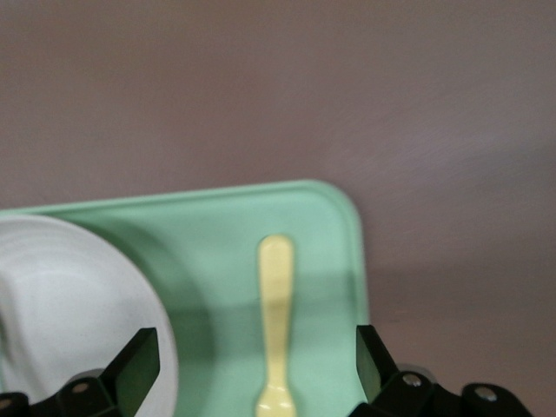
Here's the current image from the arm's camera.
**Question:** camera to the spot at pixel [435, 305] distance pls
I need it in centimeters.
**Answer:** 22.8 cm

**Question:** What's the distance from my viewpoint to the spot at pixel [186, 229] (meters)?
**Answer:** 0.233 m

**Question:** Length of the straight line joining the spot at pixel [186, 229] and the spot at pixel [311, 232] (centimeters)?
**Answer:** 8.6 cm

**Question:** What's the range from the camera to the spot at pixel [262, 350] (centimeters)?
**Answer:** 23.3 cm

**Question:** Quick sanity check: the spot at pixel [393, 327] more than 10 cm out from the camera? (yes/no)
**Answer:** yes

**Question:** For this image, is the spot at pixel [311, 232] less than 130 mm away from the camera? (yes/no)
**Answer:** no

